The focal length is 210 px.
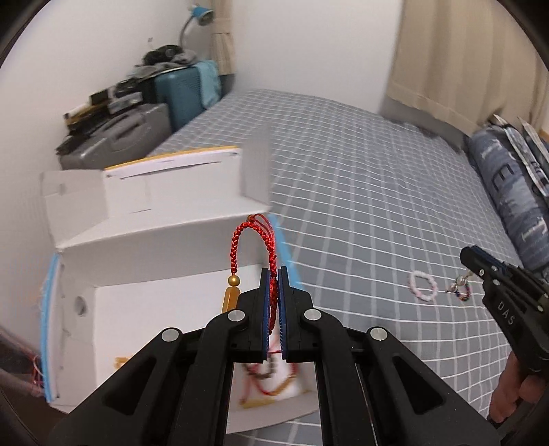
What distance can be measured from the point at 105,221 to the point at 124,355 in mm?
295

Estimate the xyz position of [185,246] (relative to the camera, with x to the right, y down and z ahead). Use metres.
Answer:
(-0.119, 0.029, 0.270)

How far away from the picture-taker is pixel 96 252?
0.220 metres

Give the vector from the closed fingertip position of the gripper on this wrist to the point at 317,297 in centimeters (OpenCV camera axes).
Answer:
(7.2, 8.0, 18.8)

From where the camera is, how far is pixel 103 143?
1.499ft

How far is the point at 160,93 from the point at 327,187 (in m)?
0.772

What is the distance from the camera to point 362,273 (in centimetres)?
35.3

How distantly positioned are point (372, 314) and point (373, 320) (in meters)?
0.012

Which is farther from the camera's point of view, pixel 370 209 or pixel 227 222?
pixel 370 209

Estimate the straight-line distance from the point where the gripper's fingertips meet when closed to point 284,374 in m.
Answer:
0.197

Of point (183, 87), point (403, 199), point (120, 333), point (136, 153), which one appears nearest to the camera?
point (120, 333)

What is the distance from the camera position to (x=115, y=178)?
381 mm

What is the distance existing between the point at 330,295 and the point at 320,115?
0.819m

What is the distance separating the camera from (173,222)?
9.44 inches

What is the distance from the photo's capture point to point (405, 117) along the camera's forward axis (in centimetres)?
88.5

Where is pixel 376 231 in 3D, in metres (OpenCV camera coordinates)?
(0.233, 0.013, 0.434)

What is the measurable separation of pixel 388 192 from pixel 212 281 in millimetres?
528

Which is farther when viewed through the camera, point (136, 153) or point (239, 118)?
point (239, 118)

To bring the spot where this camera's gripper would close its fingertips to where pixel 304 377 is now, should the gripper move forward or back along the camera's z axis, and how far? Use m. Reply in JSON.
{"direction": "forward", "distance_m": 0.101}

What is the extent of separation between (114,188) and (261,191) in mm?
364

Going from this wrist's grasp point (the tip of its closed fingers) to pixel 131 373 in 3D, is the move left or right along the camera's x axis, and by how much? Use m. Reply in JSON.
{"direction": "left", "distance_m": 0.043}

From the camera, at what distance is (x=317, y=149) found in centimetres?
68.6

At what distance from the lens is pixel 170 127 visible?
741 millimetres

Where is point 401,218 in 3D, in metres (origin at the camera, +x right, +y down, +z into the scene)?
(0.333, -0.018, 0.474)

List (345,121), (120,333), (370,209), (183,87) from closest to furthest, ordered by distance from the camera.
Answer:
(120,333) → (370,209) → (183,87) → (345,121)

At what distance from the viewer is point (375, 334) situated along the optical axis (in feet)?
0.200

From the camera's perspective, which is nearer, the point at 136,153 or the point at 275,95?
the point at 136,153
